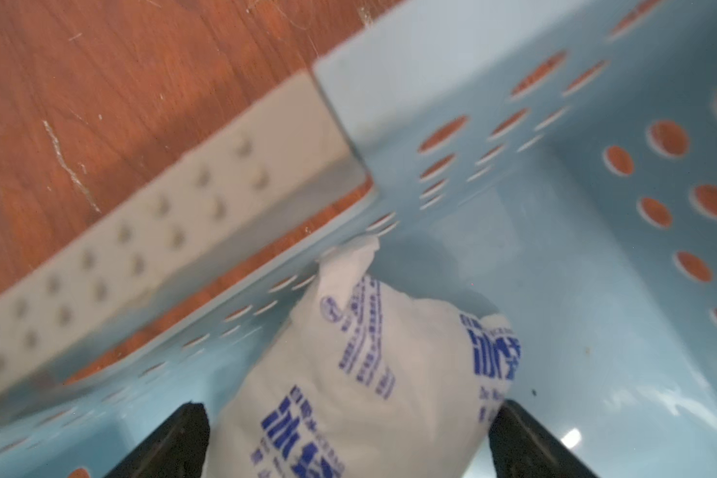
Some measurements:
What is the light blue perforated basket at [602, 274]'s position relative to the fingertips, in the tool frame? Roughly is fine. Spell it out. Right by three inches / up by one inch / forward by one inch.
